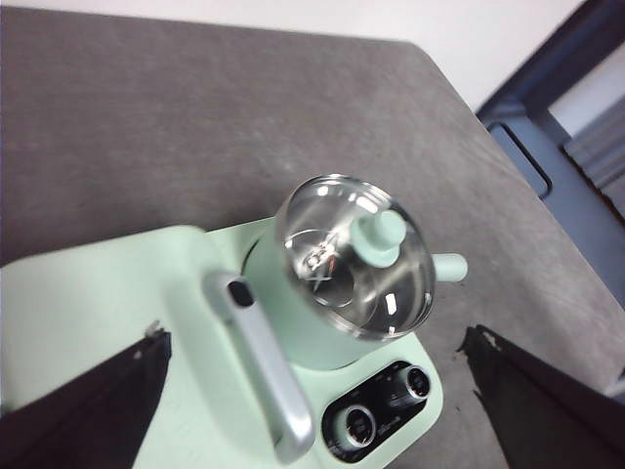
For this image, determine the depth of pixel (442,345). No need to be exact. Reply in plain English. The depth is 575 mm.
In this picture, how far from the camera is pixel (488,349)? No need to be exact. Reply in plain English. 106 mm, roughly.
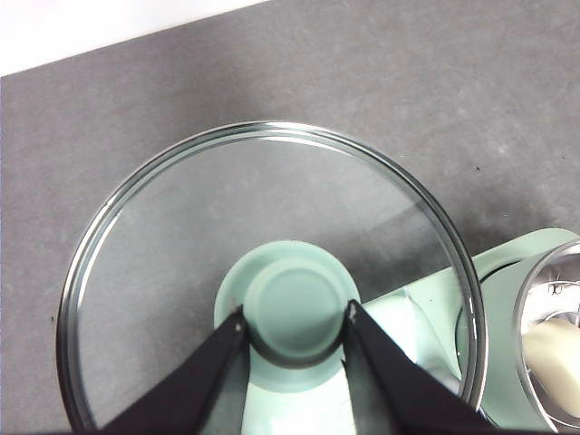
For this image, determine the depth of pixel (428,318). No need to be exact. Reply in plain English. The depth is 352 mm.
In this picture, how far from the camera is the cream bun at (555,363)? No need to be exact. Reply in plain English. 284 mm, roughly.
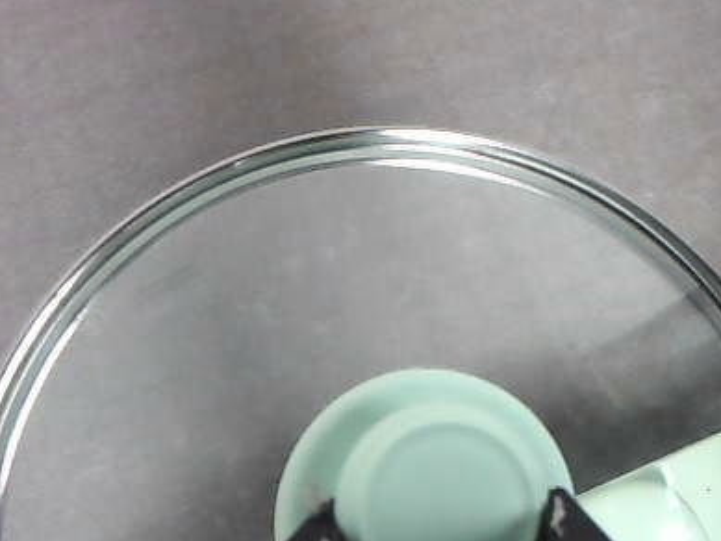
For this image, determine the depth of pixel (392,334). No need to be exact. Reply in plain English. The depth is 423 mm.
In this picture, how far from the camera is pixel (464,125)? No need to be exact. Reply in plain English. 465 mm, roughly.
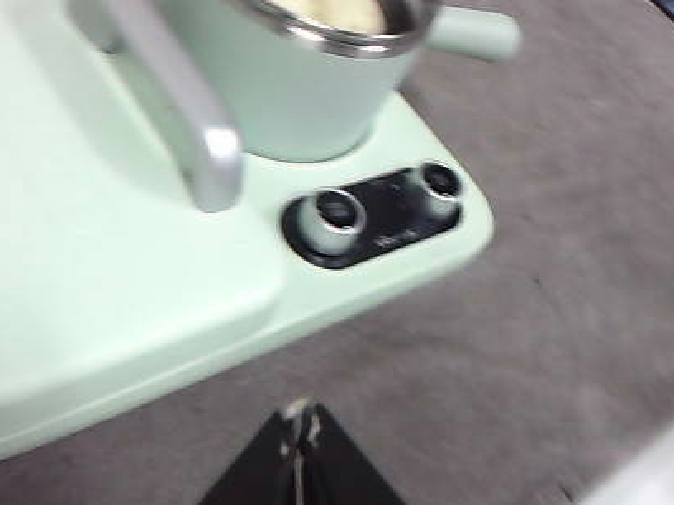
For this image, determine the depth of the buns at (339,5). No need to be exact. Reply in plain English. The depth is 409 mm.
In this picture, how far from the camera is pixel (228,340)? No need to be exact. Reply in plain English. 333 mm, roughly.
